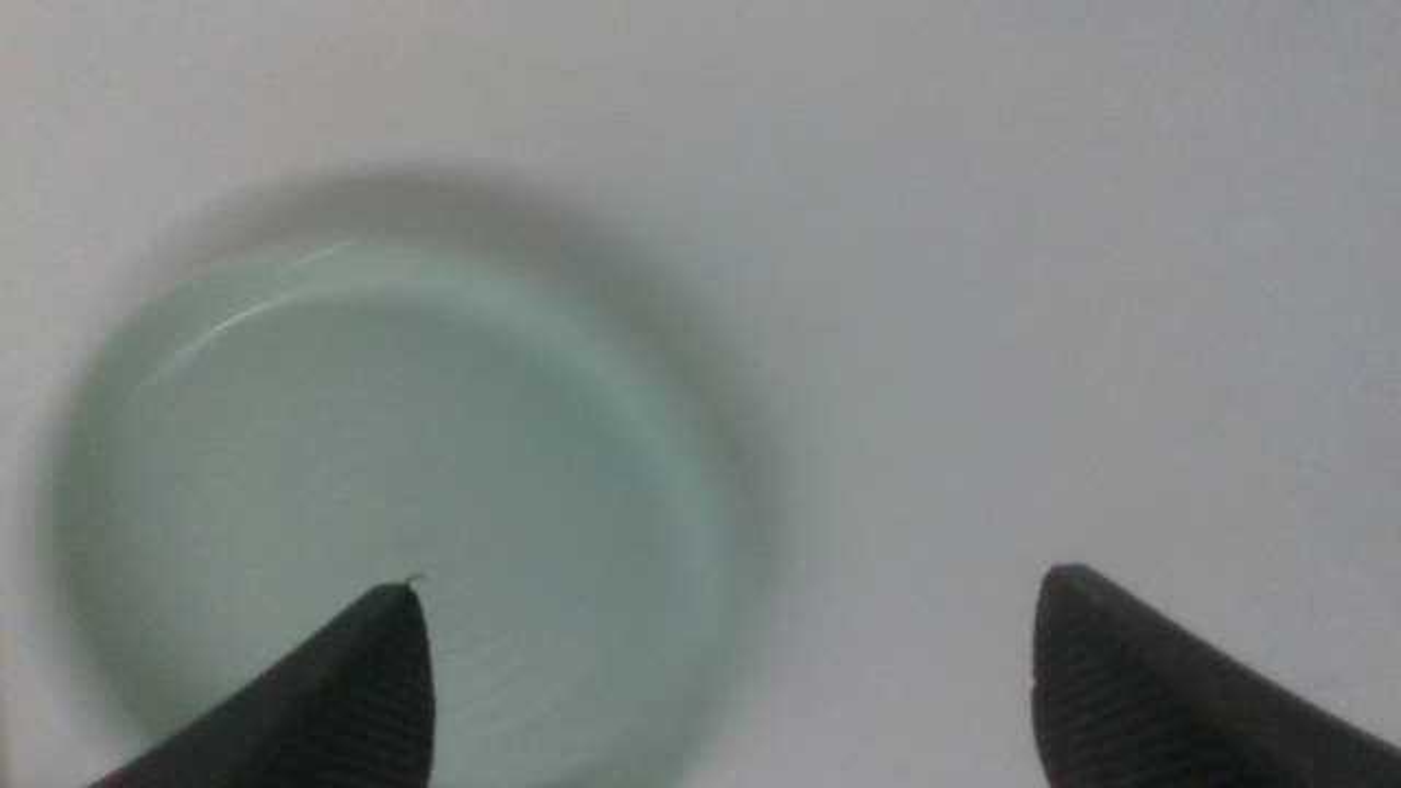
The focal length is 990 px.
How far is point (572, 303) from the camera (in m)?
0.271
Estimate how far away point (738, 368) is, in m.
0.272
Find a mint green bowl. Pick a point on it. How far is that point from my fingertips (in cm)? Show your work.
Where the fingertips would meet: at (732, 652), depth ≈ 11.9 cm
Mint green bowl: at (373, 416), depth ≈ 27.5 cm
Ahead = object depth − fingertip depth = 27.5 − 11.9 = 15.6 cm
Right of the fingertips ≈ -9.4 cm
Down from the fingertips ≈ -2.5 cm
Distance = √(ahead² + right² + down²) = √(15.6² + (-9.4)² + (-2.5)²) = 18.4 cm
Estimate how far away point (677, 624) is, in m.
0.279
